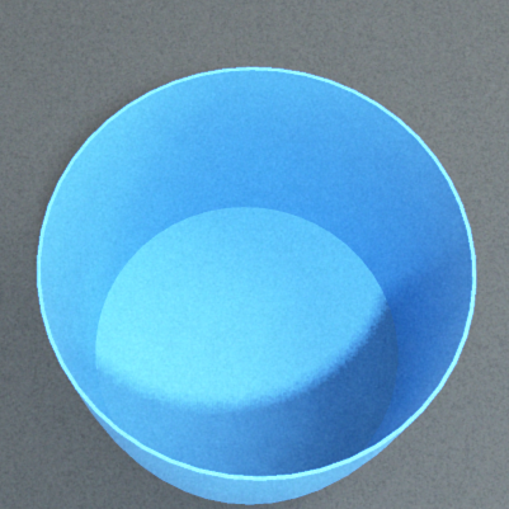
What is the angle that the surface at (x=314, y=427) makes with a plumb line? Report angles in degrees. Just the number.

90

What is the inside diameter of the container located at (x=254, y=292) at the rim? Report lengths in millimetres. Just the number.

132

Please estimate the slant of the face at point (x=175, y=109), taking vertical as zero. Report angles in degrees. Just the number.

0

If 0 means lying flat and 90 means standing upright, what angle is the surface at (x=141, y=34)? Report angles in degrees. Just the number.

0

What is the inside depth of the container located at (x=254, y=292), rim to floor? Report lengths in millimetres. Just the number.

104

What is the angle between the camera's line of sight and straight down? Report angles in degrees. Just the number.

21

